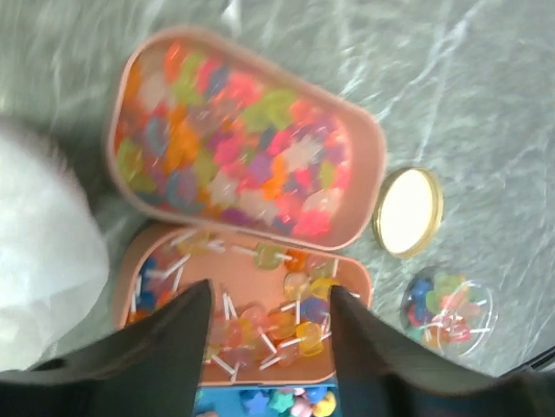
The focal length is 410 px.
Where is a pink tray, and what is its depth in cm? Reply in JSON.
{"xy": [246, 137], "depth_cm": 26.4}
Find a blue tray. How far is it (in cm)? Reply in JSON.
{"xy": [232, 415], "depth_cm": 32.8}
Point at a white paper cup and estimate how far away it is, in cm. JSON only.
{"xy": [10, 262], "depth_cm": 13.1}
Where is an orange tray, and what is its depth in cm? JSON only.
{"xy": [267, 304], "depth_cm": 32.1}
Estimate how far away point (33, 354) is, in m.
0.14
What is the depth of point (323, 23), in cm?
29.7
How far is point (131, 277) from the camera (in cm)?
22.7
